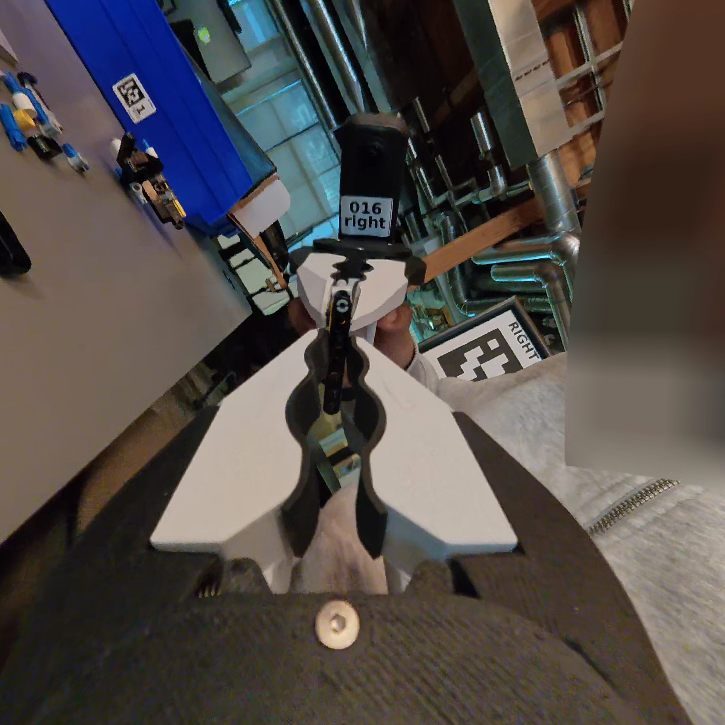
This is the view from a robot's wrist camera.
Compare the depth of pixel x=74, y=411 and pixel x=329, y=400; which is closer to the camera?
pixel x=74, y=411
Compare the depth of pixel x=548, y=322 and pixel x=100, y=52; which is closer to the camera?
pixel x=100, y=52
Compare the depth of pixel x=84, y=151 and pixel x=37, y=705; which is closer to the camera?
pixel x=37, y=705
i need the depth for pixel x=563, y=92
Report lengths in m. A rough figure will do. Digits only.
2.91
